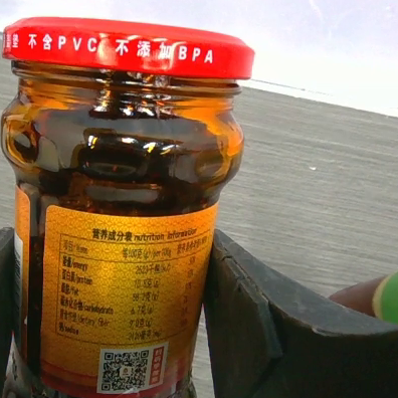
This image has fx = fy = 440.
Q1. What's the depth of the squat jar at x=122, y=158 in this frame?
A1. 89 mm

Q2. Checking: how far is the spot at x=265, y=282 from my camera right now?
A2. 102 mm

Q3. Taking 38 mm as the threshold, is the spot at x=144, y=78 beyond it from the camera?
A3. Yes

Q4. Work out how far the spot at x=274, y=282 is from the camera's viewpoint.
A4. 102 mm

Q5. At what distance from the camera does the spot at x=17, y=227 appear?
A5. 107 mm

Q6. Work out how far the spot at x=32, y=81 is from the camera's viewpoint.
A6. 93 mm

